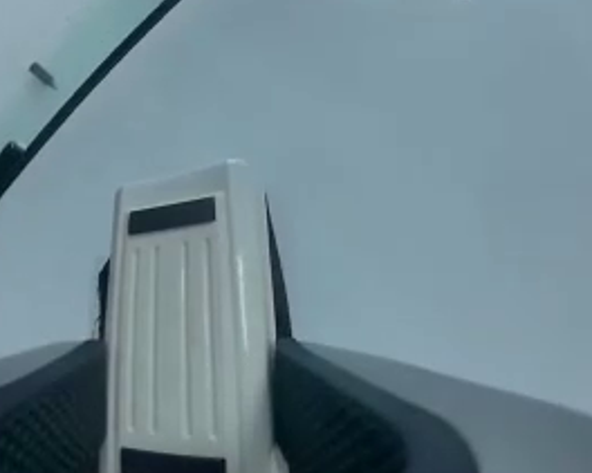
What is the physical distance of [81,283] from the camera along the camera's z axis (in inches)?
6.64

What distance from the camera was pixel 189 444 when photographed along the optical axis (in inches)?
3.37

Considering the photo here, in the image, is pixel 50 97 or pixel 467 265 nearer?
pixel 467 265

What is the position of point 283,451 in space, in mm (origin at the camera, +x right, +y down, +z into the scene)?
(-1, 61, 92)

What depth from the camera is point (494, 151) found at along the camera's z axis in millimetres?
131

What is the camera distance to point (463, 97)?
0.14m

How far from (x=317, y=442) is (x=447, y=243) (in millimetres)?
81

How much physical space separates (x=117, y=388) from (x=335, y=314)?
0.08 meters

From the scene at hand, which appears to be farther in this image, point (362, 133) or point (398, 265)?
point (362, 133)

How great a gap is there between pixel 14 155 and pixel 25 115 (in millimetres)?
2103

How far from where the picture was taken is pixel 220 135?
0.580 feet

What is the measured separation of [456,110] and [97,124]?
0.790 ft

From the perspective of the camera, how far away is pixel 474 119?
0.14 metres

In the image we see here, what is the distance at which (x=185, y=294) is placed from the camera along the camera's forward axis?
96 mm

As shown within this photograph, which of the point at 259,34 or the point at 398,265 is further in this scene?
the point at 259,34

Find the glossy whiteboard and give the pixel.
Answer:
(541, 128)

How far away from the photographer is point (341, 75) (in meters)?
0.17

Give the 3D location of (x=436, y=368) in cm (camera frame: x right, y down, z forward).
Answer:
(4.7, 4.4, 11.4)
